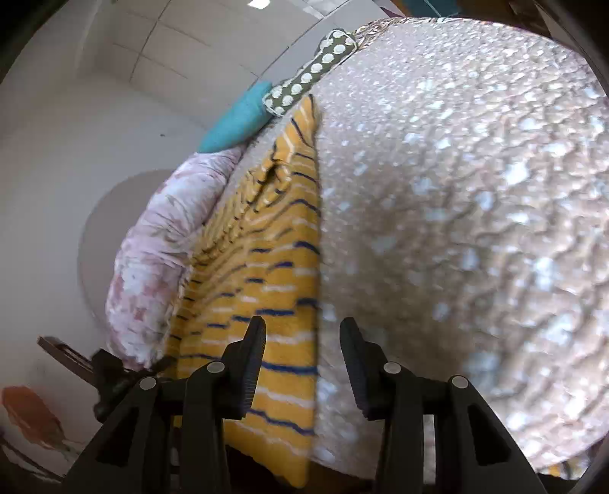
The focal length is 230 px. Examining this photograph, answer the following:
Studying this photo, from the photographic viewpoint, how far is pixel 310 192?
25.3 centimetres

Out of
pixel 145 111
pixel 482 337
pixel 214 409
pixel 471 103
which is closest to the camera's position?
pixel 214 409

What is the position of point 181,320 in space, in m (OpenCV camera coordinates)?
(-0.233, 0.119, 0.407)

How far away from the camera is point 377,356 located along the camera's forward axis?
8.3 centimetres

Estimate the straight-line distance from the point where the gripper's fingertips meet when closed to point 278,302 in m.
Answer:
0.08

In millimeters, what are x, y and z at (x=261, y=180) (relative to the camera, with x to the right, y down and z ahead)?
(-67, -135, 380)

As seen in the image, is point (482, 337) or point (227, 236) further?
point (227, 236)

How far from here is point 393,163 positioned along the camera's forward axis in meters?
0.18

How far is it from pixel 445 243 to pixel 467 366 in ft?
0.23

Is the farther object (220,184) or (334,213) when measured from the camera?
(220,184)

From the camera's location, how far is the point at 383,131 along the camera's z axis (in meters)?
0.21

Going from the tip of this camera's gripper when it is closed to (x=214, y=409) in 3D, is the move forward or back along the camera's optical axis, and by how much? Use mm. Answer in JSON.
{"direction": "back", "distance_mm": 73}

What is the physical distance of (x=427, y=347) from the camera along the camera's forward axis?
0.335 ft

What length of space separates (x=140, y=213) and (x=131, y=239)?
96.4 centimetres

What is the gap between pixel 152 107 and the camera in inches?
66.01

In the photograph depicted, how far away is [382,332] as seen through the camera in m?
0.13

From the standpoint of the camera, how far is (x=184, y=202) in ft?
2.50

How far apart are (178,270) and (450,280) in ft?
2.79

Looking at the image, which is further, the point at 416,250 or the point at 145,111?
the point at 145,111

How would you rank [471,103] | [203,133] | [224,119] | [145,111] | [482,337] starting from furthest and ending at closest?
[203,133], [145,111], [224,119], [471,103], [482,337]

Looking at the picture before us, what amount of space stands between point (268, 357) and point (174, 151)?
2232mm

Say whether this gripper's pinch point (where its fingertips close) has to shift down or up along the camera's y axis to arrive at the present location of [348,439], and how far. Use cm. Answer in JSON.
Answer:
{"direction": "down", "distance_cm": 7.3}

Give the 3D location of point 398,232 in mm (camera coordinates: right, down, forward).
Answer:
(66, -19, 148)

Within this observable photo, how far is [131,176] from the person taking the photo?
1398 millimetres

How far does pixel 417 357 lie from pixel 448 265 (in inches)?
2.06

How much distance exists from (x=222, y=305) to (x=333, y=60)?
798 mm

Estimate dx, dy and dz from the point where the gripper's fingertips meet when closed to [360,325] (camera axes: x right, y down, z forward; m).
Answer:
(0.038, 0.006, 0.014)
